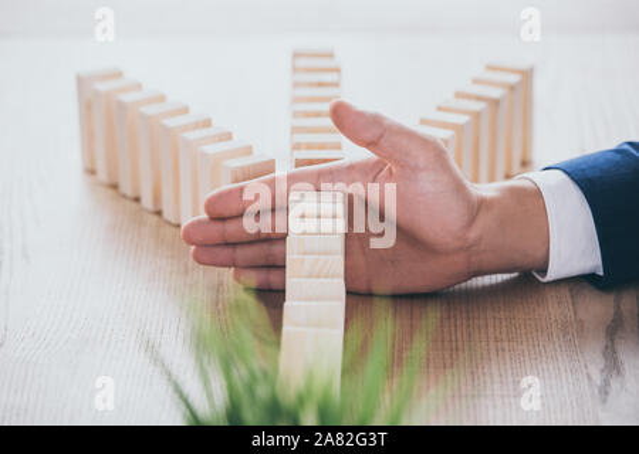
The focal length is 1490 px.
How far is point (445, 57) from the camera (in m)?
1.304
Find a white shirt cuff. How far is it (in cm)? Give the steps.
Position in the image: (567, 227)
Endpoints: (553, 169), (578, 274)
Size in pixels = sqrt((578 - 553)**2 + (274 - 169)**2) = 108 px
Actual size ~ 6.7 cm
Distance = focal length * actual size / size in pixels = 1490 * 6.7 / 108 = 92.4 cm
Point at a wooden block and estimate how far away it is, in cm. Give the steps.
Position in the image: (173, 159)
Endpoints: (166, 220), (182, 115)
Size in pixels = sqrt((182 - 166)**2 + (220 - 115)**2) = 106 px
Actual size ~ 7.2 cm
Distance = focal length * actual size / size in pixels = 1490 * 7.2 / 106 = 101.2 cm
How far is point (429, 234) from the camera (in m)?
0.896
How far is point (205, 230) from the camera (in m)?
0.914
